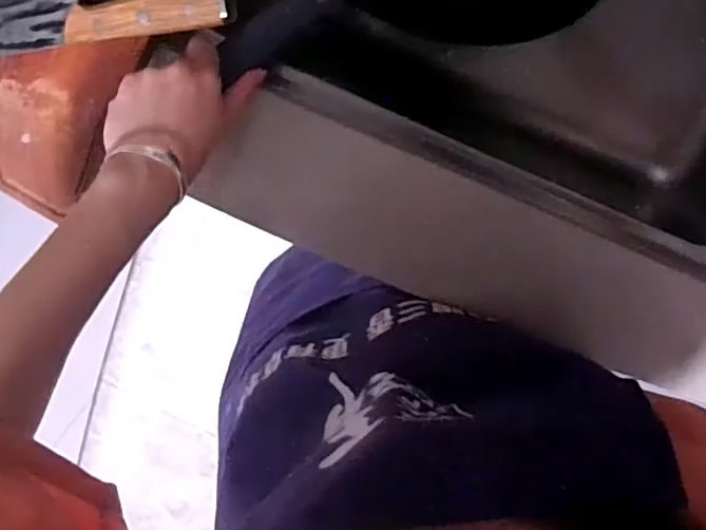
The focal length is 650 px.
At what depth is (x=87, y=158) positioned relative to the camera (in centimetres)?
46.3

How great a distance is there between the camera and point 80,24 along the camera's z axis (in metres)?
0.407

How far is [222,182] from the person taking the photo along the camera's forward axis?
482mm

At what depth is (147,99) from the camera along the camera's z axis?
38.7cm

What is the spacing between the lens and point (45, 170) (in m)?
0.467

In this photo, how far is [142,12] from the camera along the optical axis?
0.396 metres

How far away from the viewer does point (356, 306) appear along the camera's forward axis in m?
0.527

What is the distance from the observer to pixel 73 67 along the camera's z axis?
43.5cm

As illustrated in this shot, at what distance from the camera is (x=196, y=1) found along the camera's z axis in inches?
15.19
